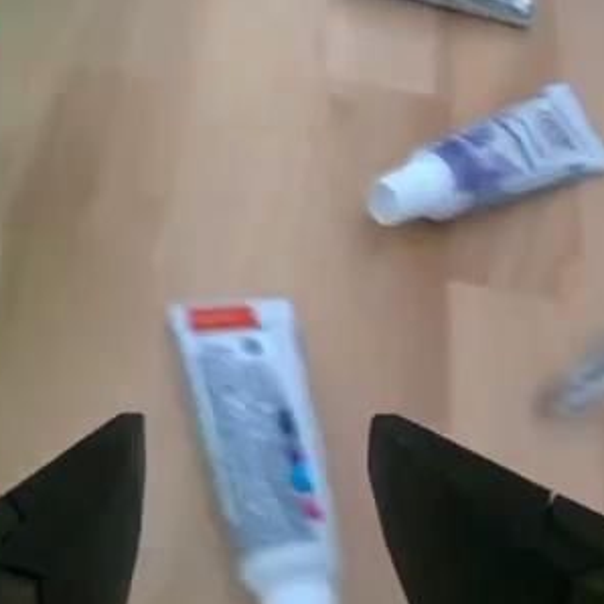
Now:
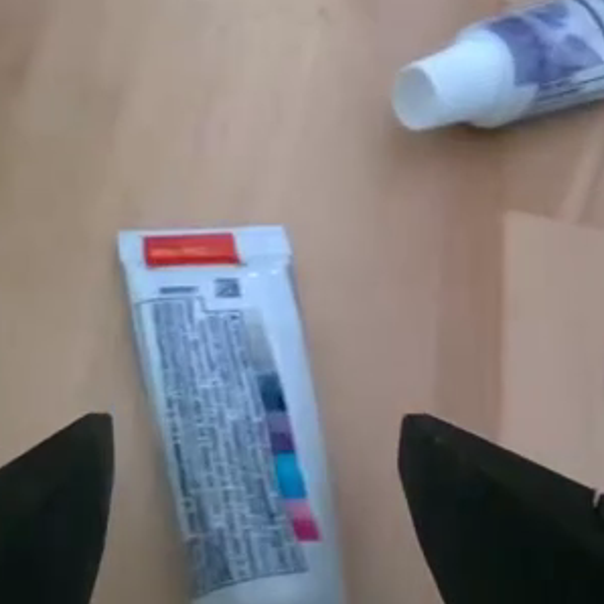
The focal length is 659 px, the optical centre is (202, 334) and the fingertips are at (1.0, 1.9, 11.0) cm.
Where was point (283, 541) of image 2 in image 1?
[298, 520]
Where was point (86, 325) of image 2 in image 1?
[151, 375]
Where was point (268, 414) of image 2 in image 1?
[285, 436]
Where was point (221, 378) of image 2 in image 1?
[252, 412]
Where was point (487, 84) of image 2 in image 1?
[435, 191]
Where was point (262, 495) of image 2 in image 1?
[283, 492]
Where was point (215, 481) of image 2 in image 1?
[251, 483]
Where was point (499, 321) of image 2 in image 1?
[447, 364]
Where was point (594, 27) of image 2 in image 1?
[514, 144]
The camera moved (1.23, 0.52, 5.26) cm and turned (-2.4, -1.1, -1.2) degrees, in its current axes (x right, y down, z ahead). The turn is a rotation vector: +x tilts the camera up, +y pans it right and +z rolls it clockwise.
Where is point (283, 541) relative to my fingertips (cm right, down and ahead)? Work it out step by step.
Same point in image 1: (298, 520)
Lens distortion: small
Corrected for the turn = (298, 520) rotated by (2.4, 1.1, 1.2) degrees = (306, 493)
Parallax in y = 493 - 541 = -48 px
Pixels from centre = 493 - 334 = 159 px
Depth = (focal length * move down - pixels from centre * move ahead) / parallax = (659 * 0.52 - 159 * 5.26) / (-48) = (342.68 - 836.34) / (-48) = -493.66 / (-48) = 10.3 cm
Right of the camera = (x - centre x) * depth / focal length = (283 - 202) * 10.3 / 659 = 1.3 cm
Down from the camera = (y - centre y) * depth / focal length = (541 - 334) * 10.3 / 659 = 3.2 cm
Offset = (right, down, depth) - fingertips = (1.3, 3.2, 10.3) - (1.0, 1.9, 11.0) = (0.3, 1.3, -0.7) cm
Between the fingers? maybe
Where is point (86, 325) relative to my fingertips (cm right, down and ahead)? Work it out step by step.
Same point in image 1: (151, 375)
Lens distortion: small
Corrected for the turn = (151, 375) rotated by (2.4, 1.1, 1.2) degrees = (163, 346)
Parallax in x = 163 - 86 = 77 px
Pixels from centre = 163 - 202 = -39 px
Depth = (focal length * move right - pixels from centre * move ahead) / parallax = (659 * 1.23 - (-39) * 5.26) / 77 = (810.57 - (-205.14)) / 77 = 1015.71 / 77 = 13.2 cm
Right of the camera = (x - centre x) * depth / focal length = (86 - 202) * 13.2 / 659 = -2.3 cm
Down from the camera = (y - centre y) * depth / focal length = (325 - 334) * 13.2 / 659 = -0.2 cm
Offset = (right, down, depth) - fingertips = (-2.3, -0.2, 13.2) - (1.0, 1.9, 11.0) = (-3.3, -2.1, 2.2) cm
Between the fingers? no
